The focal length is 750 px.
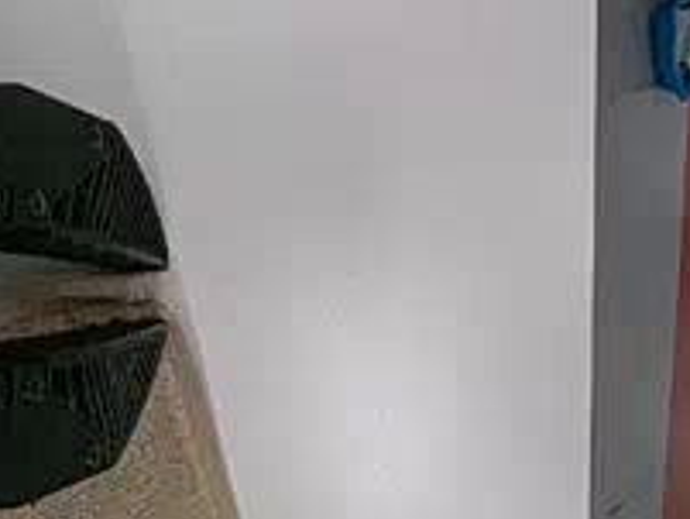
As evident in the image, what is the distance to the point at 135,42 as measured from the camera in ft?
0.714

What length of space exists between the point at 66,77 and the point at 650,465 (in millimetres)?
2399

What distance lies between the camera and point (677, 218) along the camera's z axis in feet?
6.710

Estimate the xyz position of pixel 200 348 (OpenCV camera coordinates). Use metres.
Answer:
(-0.047, 0.030, 0.250)

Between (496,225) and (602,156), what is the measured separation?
1.545 meters

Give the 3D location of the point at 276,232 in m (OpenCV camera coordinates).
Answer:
(-0.023, -0.009, 0.256)

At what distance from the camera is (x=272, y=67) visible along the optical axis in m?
0.243

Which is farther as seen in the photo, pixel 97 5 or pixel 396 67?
pixel 396 67

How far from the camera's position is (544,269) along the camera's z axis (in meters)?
0.339

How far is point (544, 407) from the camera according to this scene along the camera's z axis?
36.2 centimetres

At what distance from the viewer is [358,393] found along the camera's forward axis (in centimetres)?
29.3

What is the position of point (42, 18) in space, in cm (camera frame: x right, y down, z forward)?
(-7.8, -6.2, 20.4)

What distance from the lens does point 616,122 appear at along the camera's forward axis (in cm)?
174.2

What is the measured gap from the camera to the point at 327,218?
10.51 inches

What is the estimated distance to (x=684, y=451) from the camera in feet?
8.140

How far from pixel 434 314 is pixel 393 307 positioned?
0.023 meters

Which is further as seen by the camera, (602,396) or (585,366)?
(602,396)

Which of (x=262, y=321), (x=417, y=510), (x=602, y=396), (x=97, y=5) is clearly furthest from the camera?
(x=602, y=396)

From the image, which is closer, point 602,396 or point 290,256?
point 290,256

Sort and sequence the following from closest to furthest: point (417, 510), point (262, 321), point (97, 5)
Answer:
point (97, 5) < point (262, 321) < point (417, 510)

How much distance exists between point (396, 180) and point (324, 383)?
0.266 feet

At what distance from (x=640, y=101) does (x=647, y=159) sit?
0.536ft

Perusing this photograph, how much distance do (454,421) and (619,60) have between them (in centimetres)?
158.8
